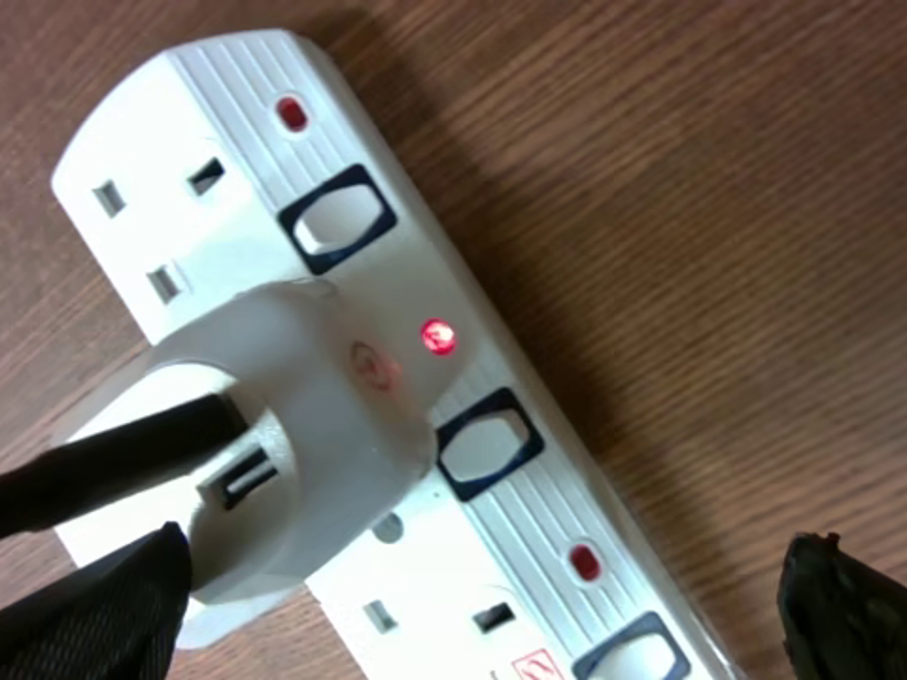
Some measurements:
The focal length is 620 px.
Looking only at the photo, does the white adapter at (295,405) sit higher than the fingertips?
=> Yes.
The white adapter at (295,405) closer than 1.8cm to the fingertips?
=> no
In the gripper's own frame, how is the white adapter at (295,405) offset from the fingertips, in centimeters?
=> Move 2.8cm left, 2.4cm up and 0.7cm forward.
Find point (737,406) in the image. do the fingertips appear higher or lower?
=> In the image, the fingertips appear lower than point (737,406).
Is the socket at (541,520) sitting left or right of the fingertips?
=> Pretty sure it's right.
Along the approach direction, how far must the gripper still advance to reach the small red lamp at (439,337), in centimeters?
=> 4.0cm ahead.
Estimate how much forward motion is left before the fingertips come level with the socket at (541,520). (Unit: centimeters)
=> Roughly 2.4cm.
